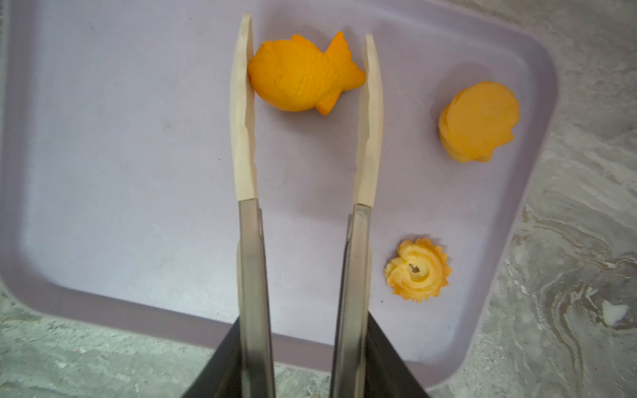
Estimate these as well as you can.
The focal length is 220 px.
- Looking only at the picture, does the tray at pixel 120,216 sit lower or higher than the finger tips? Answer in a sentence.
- The tray at pixel 120,216 is higher in the picture.
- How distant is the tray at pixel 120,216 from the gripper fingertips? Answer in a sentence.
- Distance from the claw tips to the tray at pixel 120,216 is estimated at 13.8 cm.
